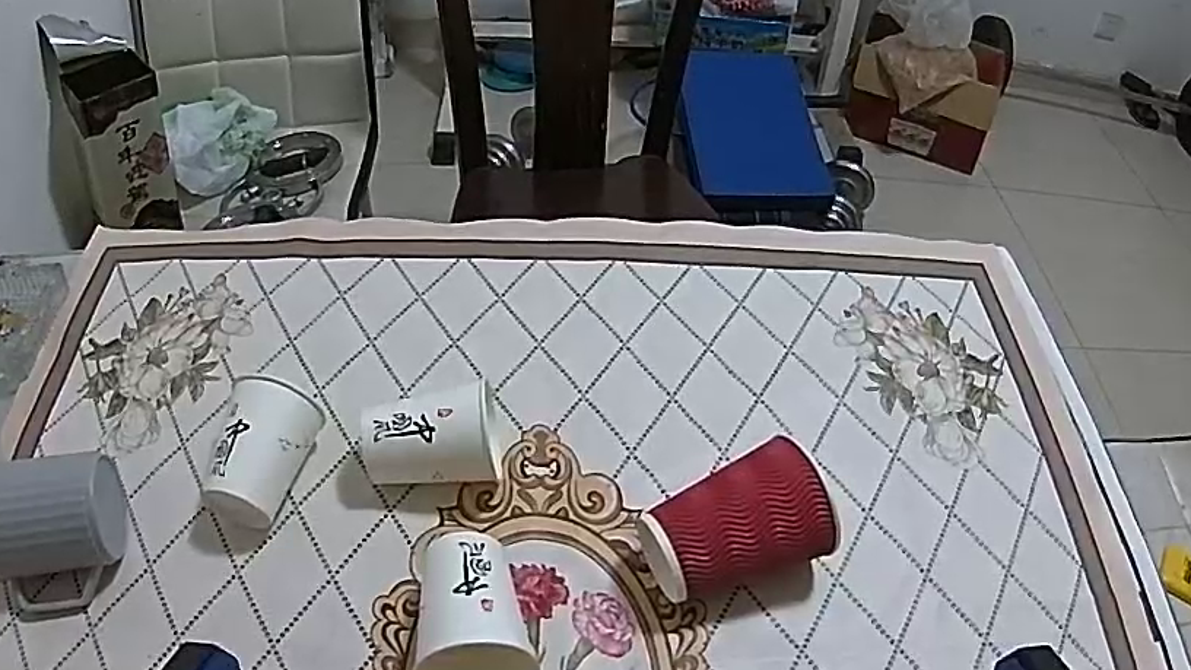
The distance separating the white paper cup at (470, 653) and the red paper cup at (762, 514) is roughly 198 mm.
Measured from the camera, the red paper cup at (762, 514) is 555 mm away.
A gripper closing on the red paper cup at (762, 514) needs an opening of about 71 mm.
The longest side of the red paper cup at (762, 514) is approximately 122 mm.
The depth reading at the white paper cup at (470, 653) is 489 mm.
